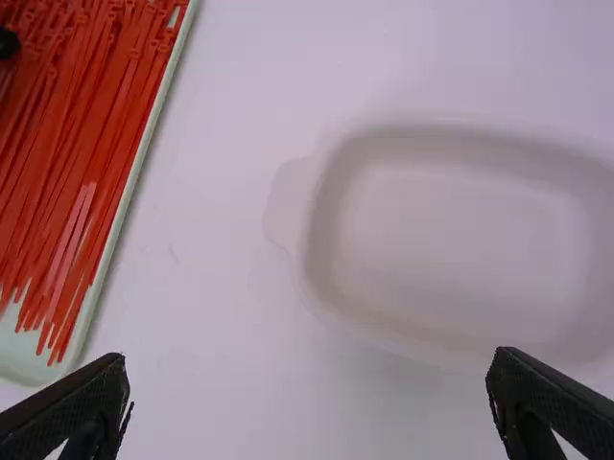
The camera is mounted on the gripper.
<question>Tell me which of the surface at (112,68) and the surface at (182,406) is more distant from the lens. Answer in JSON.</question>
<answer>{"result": "surface at (112,68)"}</answer>
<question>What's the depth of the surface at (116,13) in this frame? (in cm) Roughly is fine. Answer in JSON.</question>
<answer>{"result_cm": 34}</answer>
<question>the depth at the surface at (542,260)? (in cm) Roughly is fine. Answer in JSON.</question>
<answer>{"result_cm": 24}</answer>
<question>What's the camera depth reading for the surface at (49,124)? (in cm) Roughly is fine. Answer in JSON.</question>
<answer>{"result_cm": 33}</answer>
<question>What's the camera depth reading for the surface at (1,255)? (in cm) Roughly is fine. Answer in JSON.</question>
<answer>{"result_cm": 31}</answer>
